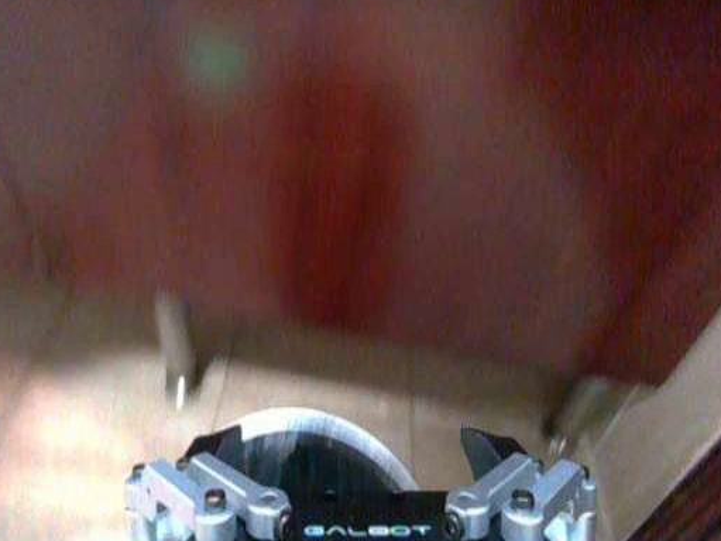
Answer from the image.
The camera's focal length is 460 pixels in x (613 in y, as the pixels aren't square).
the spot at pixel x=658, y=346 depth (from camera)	21.9 inches
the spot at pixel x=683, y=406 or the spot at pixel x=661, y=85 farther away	the spot at pixel x=683, y=406
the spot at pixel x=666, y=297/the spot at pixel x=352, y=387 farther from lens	the spot at pixel x=352, y=387
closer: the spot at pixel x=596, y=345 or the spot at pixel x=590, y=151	the spot at pixel x=590, y=151
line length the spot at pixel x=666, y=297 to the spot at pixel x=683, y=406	5.1 inches
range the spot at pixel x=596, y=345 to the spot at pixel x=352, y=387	14.2 inches
